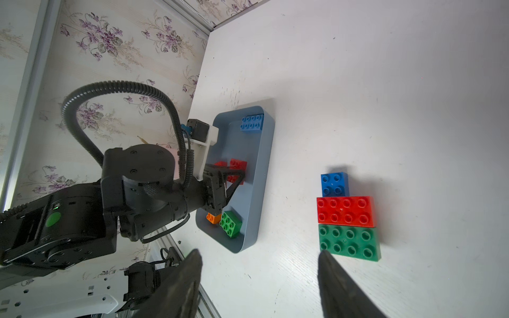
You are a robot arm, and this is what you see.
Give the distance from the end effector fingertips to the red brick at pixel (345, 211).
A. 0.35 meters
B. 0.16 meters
B.
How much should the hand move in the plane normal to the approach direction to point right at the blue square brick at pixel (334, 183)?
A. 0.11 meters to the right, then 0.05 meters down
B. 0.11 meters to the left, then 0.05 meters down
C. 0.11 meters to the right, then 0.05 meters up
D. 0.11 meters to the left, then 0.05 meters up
A.
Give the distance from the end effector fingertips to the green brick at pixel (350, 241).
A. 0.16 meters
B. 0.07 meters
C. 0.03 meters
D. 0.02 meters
A.
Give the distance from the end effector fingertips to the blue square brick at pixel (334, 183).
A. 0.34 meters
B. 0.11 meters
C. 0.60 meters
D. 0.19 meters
D.
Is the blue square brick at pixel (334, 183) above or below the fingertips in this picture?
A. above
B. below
A.
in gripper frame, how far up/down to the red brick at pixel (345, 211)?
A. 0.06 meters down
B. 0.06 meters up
A.
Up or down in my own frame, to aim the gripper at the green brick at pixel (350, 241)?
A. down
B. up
A.
